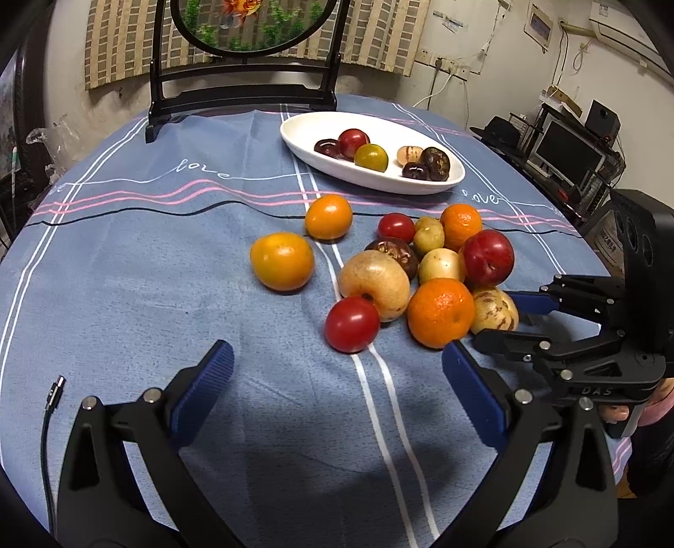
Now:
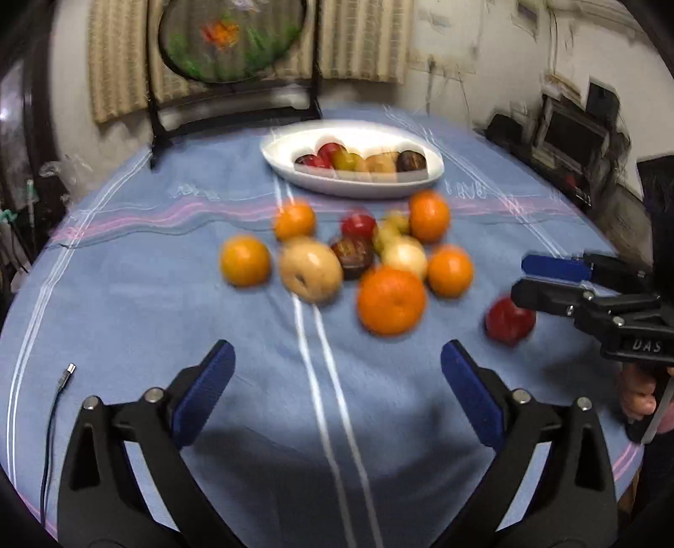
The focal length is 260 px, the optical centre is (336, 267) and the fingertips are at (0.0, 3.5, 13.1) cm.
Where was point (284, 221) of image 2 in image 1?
[318, 213]
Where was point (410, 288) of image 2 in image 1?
[465, 302]
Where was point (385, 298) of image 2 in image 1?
[445, 313]
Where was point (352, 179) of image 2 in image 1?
[378, 172]
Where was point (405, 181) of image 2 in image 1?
[430, 180]
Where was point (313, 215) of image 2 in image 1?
[349, 209]
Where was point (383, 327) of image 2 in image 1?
[440, 342]
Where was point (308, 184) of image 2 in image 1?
[333, 171]
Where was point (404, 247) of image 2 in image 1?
[445, 253]
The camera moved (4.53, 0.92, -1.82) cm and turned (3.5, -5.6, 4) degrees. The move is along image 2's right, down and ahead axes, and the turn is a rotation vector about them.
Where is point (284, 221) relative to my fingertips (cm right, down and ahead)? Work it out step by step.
In image 1: (318, 213)
Lens distortion: small
Without the rotation = (318, 213) rotated by (-3.5, 5.6, -4) degrees = (340, 230)
Parallax in x = 340 - 284 = 56 px
Pixels from centre = 340 - 336 = 4 px
Depth = (focal length * move right - pixels from centre * move ahead) / parallax = (260 * 4.53 - 4 * (-1.82)) / 56 = (1177.8 - (-7.28)) / 56 = 1185.08 / 56 = 21.2 cm
Right of the camera = (x - centre x) * depth / focal length = (284 - 336) * 21.2 / 260 = -4.2 cm
Down from the camera = (y - centre y) * depth / focal length = (221 - 267) * 21.2 / 260 = -3.8 cm
Offset = (right, down, depth) - fingertips = (-4.2, -3.8, 21.2) - (0.0, 3.5, 13.1) = (-4.2, -7.3, 8.1) cm
Between the fingers? no
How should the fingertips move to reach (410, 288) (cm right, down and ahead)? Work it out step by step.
In image 1: (465, 302)
Lens distortion: too large to triangulate
Depth ~ 14.9 cm
Right of the camera = (x - centre x) * depth / focal length = (410 - 336) * 14.9 / 260 = 4.2 cm
Down from the camera = (y - centre y) * depth / focal length = (288 - 267) * 14.9 / 260 = 1.2 cm
Offset = (right, down, depth) - fingertips = (4.2, 1.2, 14.9) - (0.0, 3.5, 13.1) = (4.2, -2.3, 1.8) cm
Between the fingers? no
